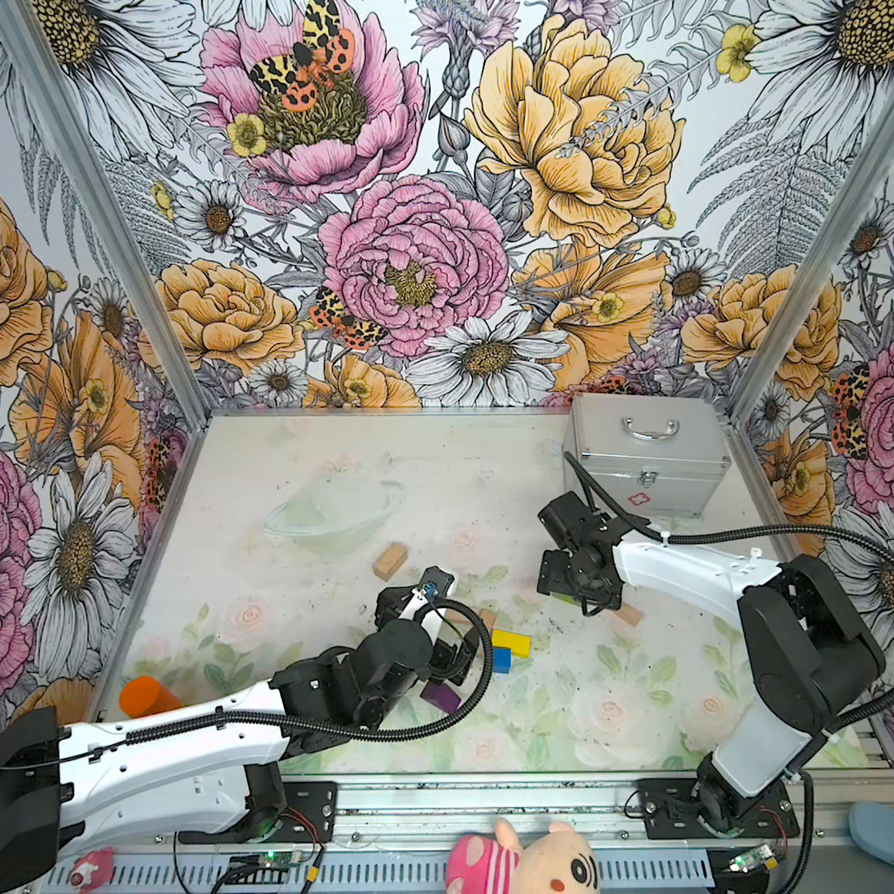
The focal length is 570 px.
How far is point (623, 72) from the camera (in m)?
0.798
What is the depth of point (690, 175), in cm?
90.4
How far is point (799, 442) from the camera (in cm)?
108.4
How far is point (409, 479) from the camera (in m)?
1.125
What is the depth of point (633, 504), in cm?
104.7
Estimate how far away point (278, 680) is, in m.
0.561
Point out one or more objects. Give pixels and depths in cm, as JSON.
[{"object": "pink plush pig toy", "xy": [556, 860], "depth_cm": 65.0}, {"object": "aluminium front rail", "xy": [392, 832], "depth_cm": 74.4}]
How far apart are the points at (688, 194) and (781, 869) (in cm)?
97.8
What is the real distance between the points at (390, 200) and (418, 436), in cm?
46.9
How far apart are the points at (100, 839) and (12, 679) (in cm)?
33.9
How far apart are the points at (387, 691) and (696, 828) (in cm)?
48.5
